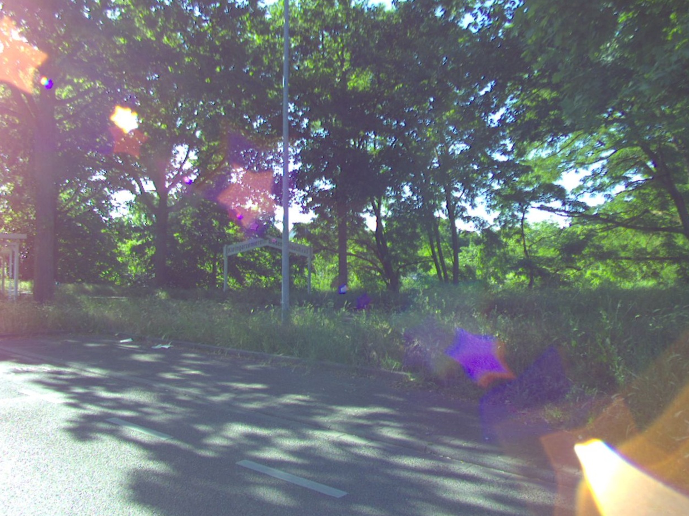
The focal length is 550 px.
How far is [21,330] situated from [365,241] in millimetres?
20238

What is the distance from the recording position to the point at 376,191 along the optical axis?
1426cm

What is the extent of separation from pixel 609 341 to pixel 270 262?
24496 millimetres

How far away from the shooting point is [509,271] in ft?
71.5

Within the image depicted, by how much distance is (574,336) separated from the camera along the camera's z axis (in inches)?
263

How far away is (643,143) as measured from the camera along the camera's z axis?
20.8 meters

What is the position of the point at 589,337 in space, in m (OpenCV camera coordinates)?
(2.67, 0.85, 6.42)

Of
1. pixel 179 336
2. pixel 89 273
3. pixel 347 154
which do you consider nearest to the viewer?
pixel 179 336

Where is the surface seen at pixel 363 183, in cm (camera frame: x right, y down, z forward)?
(46, -179, 1370)

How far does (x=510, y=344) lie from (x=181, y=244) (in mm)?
22547

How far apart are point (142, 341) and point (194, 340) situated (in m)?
1.24

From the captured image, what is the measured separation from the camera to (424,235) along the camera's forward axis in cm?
1947

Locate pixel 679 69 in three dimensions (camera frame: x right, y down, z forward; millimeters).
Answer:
(2081, -1149, 3677)

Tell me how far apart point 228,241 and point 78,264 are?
1121cm

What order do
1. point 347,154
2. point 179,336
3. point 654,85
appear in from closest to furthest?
point 654,85 → point 179,336 → point 347,154

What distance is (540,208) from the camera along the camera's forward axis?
20.9m

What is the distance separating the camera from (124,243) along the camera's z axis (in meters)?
33.6

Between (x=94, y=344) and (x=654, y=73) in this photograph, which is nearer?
(x=654, y=73)

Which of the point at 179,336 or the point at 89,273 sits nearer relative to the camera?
the point at 179,336

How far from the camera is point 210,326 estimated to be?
1089cm

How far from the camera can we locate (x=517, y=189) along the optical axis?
22101mm

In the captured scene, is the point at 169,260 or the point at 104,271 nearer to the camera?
the point at 169,260

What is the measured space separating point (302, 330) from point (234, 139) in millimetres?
4709
